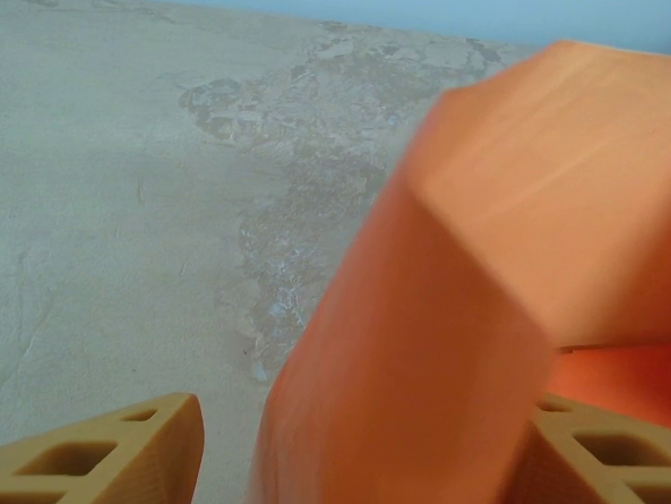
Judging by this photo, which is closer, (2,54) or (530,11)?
(2,54)

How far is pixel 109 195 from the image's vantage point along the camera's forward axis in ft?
0.93

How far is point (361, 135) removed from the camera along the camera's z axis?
0.37 meters

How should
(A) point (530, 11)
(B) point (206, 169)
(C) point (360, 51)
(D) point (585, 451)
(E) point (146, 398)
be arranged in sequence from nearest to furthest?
(D) point (585, 451)
(E) point (146, 398)
(B) point (206, 169)
(C) point (360, 51)
(A) point (530, 11)

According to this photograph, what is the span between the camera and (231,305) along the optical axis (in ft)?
0.85

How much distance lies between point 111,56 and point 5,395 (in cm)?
27.6

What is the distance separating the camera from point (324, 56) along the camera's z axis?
424mm

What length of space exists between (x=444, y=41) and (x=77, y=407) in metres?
0.49

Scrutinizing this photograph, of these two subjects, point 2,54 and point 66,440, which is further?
point 2,54

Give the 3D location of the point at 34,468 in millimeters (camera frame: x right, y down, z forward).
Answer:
(-45, 33, 66)

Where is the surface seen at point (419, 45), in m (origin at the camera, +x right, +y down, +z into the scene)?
(0.091, -0.223, 0.473)

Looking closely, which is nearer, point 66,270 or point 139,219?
point 66,270

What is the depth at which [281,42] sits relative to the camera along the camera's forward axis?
42.2 cm

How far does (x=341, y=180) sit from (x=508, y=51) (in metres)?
0.32

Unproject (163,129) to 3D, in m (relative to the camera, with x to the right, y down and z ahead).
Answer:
(-0.128, -0.091, 0.326)

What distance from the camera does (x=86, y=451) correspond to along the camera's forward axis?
2.86 inches

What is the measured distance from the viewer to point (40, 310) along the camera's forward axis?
234 millimetres

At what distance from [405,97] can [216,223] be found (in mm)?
229

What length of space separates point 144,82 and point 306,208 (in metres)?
0.17

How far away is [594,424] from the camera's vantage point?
2.86 inches

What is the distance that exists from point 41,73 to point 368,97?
0.864 feet

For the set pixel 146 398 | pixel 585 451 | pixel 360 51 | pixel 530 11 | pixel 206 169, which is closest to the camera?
pixel 585 451

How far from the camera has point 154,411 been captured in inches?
3.24
